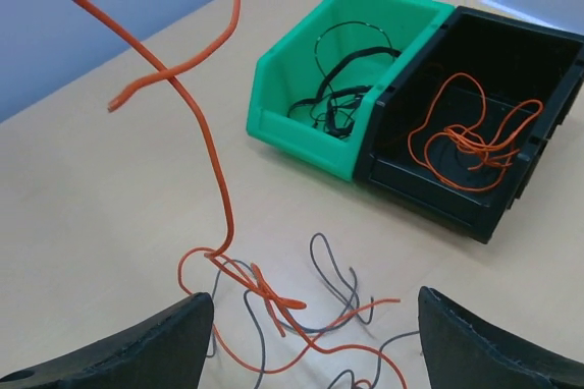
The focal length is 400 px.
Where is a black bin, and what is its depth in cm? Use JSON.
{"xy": [522, 61], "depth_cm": 34.9}
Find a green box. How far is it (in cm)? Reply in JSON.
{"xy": [288, 76], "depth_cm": 37.8}
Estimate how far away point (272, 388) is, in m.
0.288
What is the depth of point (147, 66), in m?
0.513
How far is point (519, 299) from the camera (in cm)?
29.5
